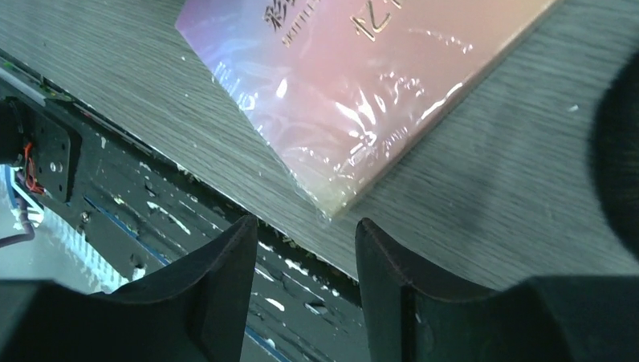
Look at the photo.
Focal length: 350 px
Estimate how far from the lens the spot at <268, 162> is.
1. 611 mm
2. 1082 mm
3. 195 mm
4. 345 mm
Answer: 3. 195 mm
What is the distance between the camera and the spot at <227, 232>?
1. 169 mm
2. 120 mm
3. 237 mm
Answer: 2. 120 mm
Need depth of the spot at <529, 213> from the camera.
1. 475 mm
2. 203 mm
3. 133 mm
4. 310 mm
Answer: 3. 133 mm
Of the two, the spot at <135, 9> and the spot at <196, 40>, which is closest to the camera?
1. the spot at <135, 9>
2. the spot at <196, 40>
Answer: 2. the spot at <196, 40>
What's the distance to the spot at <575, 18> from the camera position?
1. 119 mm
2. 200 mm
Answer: 1. 119 mm
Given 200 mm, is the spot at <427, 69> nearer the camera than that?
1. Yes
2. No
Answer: 1. Yes
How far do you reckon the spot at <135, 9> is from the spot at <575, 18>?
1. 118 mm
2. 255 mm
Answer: 2. 255 mm
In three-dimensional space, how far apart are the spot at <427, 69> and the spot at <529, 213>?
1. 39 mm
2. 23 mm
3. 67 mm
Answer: 3. 67 mm
